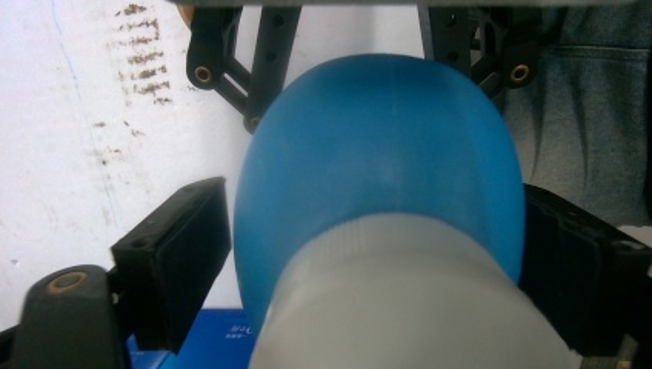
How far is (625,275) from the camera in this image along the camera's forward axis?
0.212ft

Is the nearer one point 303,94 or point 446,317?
point 446,317

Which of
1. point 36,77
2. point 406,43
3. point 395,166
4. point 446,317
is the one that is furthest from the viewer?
point 36,77

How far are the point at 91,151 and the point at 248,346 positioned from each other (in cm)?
20.8

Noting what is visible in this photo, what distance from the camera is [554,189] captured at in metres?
0.363

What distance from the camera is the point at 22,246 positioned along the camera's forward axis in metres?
0.312

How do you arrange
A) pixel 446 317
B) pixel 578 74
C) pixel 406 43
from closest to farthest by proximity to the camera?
pixel 446 317 < pixel 406 43 < pixel 578 74

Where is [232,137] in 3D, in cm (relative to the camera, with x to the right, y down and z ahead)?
(-7.5, -3.8, 26.6)

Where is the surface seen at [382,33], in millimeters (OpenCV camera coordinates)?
(40, -108, 237)

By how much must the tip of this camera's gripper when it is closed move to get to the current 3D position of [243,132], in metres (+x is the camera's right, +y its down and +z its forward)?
(-0.075, -0.049, 0.151)

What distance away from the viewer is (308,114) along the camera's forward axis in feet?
0.247

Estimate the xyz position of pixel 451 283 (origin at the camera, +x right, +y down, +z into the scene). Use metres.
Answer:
(0.019, 0.015, 0.050)

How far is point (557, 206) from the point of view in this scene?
8.1 centimetres

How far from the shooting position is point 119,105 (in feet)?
0.867

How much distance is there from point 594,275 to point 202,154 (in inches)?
10.30

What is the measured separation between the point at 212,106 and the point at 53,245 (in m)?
0.210

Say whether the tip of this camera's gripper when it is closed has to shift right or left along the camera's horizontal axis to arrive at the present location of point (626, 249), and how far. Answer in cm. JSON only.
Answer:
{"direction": "right", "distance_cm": 4.8}

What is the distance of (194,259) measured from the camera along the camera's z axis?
0.269ft

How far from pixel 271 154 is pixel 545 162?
37.0 cm

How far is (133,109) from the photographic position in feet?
0.868

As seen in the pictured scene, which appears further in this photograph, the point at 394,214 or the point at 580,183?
the point at 580,183

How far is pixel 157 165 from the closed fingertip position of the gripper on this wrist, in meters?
0.224

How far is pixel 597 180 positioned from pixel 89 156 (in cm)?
49.2

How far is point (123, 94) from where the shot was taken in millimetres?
262

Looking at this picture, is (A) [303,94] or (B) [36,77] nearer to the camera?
(A) [303,94]

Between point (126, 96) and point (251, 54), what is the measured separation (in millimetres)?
106

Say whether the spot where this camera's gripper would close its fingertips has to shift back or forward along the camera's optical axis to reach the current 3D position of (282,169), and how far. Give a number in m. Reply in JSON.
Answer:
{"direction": "back", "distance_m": 0.023}
